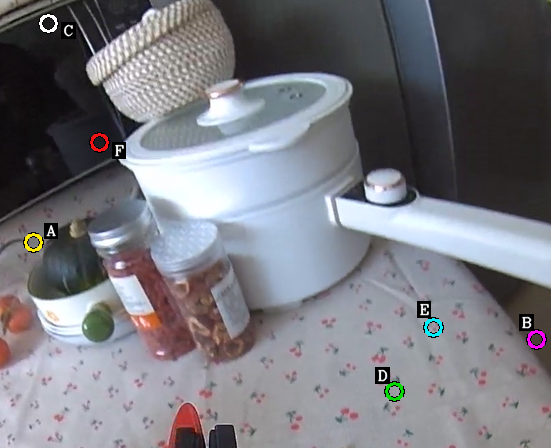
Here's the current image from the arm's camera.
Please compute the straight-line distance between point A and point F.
around 172 millimeters
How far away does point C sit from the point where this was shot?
around 540 millimeters
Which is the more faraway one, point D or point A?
point A
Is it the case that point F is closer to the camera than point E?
no
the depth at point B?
around 709 millimeters
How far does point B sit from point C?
around 889 millimeters
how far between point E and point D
around 78 millimeters
